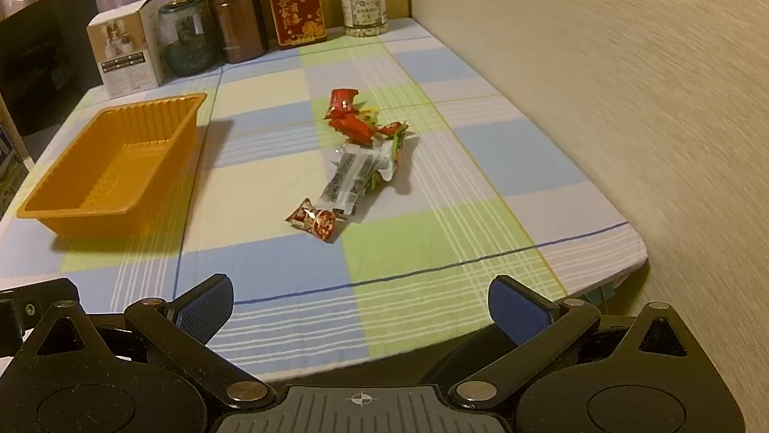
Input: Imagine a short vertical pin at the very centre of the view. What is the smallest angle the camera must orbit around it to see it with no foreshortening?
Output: 45°
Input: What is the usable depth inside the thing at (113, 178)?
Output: 66 millimetres
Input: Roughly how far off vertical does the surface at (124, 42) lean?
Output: 0°
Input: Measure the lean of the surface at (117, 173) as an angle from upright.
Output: 88°
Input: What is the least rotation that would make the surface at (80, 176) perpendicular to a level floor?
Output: 16°
